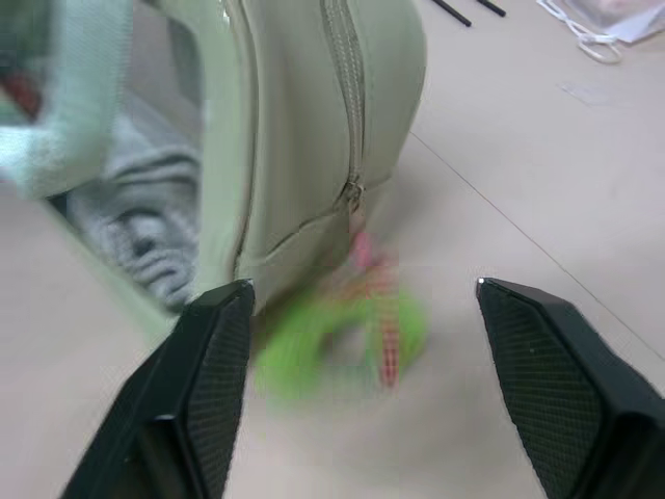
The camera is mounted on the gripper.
(1) How far back from pixel (222, 308) is pixel (259, 52) along the optical axis?
A) 2.1 cm
B) 3.1 cm
Solution: A
(2) If you measured straight from the green plush keychain seen at (295, 348) to pixel (354, 388) with a ruler, what would you get?
A) 2.1 cm
B) 4.7 cm
C) 7.0 cm
D) 3.1 cm
Solution: D
(3) Let me know the depth of the green plush keychain seen at (295, 348).
A) 37.6 cm
B) 75.9 cm
C) 18.6 cm
Solution: C
(4) Need depth of pixel (259, 229) from the camera.
A) 17.3 cm
B) 11.8 cm
C) 37.0 cm
D) 25.3 cm
Solution: B
(5) In three-dimensional space, how far apart are pixel (259, 52) and pixel (259, 229)?
A) 4.6 cm
B) 9.4 cm
C) 2.3 cm
Solution: A
(6) How far off is pixel (400, 227) from whoever took this picture?
A) 23.9 cm
B) 11.5 cm
Solution: A
